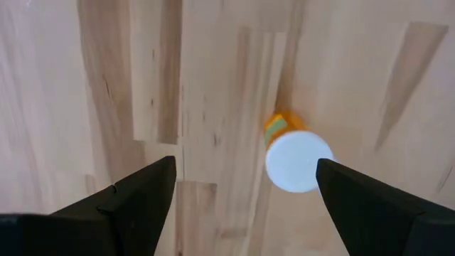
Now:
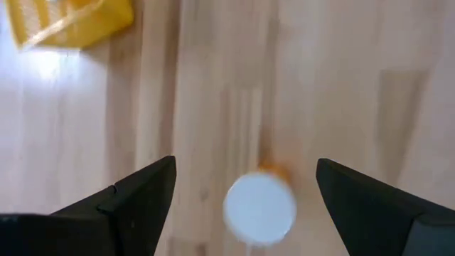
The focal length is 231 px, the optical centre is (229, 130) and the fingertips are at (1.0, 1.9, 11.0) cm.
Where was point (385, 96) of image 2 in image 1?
[406, 48]
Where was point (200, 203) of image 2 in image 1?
[212, 148]
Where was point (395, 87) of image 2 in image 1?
[418, 39]
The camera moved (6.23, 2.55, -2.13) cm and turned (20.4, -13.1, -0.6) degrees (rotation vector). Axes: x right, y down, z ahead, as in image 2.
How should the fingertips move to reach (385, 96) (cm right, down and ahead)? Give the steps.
Match in image 1: (406, 48)
Lens distortion: small
With the camera's turn undone = (406, 48) rotated by (-20.4, 13.1, 0.6) degrees = (493, 128)
Shift in x = 493 - 385 = 108 px
Pixels from centre = 493 - 229 = 264 px
Depth = (focal length · move right - pixels from centre · move ahead) / shift = (231 · 6.23 - 264 · (-2.13)) / 108 = (1439.13 - (-562.32)) / 108 = 2001.45 / 108 = 18.5 cm
Right of the camera ≈ 12.7 cm
Down from the camera ≈ -2.7 cm
Offset = (right, down, depth) - fingertips = (12.7, -2.7, 18.5) - (1.0, 1.9, 11.0) = (11.7, -4.6, 7.5) cm
Between the fingers? no
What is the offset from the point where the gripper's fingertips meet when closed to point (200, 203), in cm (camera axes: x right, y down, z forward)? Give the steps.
Match in image 1: (212, 148)
Lens distortion: small
With the camera's turn undone = (212, 148) rotated by (-20.4, 13.1, 0.6) degrees = (266, 238)
Shift in x = 266 - 200 = 66 px
Pixels from centre = 266 - 229 = 37 px
Depth = (focal length · move right - pixels from centre · move ahead) / shift = (231 · 6.23 - 37 · (-2.13)) / 66 = (1439.13 - (-78.81)) / 66 = 1517.94 / 66 = 23.0 cm
Right of the camera = (x - centre x) · depth / focal length = (200 - 229) · 23.0 / 231 = -2.9 cm
Down from the camera = (y - centre y) · depth / focal length = (203 - 130) · 23.0 / 231 = 7.3 cm
Offset = (right, down, depth) - fingertips = (-2.9, 7.3, 23.0) - (1.0, 1.9, 11.0) = (-3.9, 5.4, 12.0) cm
Between the fingers? no
